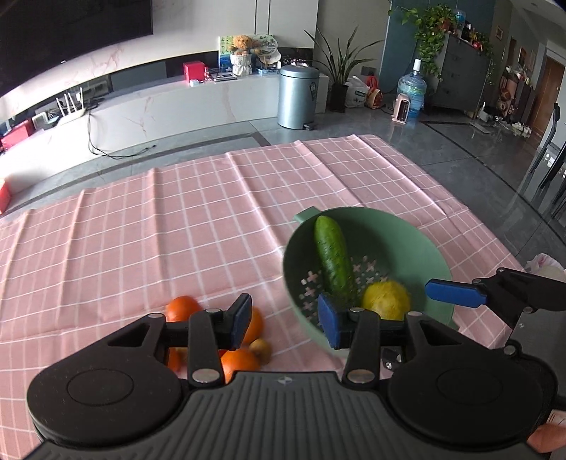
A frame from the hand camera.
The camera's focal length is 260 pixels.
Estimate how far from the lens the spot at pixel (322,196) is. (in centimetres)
47.0 centimetres.

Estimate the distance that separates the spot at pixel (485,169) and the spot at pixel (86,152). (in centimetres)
285.4 centimetres.

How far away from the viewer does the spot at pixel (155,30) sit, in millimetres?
1132 millimetres.

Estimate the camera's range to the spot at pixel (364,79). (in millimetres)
2026 millimetres.

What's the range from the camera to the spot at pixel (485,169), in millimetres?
1586 millimetres.

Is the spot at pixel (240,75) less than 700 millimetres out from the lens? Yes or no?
No.

